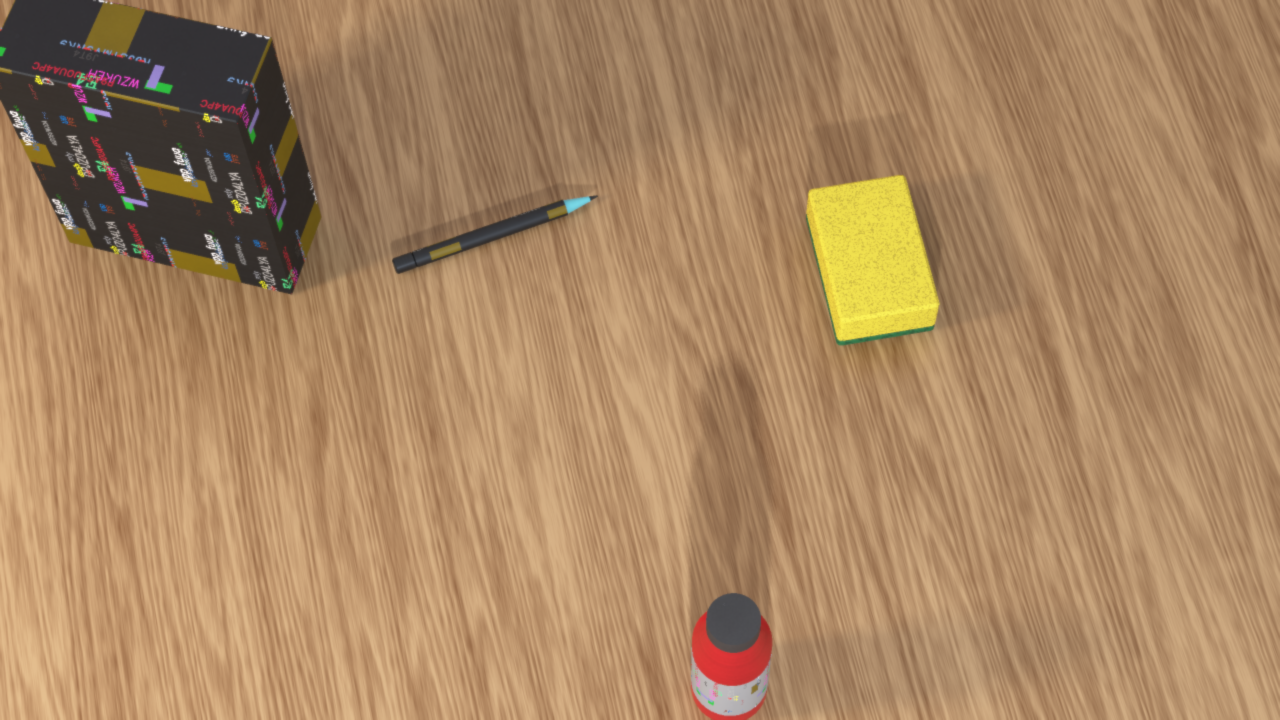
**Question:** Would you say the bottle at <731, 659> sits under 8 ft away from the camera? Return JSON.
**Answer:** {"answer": true}

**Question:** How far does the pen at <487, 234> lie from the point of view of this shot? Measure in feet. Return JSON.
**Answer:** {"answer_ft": 4.8}

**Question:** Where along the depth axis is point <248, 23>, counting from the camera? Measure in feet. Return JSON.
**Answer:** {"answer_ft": 5.1}

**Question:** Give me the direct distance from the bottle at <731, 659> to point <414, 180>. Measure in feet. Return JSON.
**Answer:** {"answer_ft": 1.4}

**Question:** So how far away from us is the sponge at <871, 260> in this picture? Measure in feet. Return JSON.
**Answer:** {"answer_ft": 4.7}

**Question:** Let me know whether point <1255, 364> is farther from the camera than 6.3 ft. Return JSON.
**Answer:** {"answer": false}

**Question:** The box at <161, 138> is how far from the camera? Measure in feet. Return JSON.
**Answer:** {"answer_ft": 4.3}

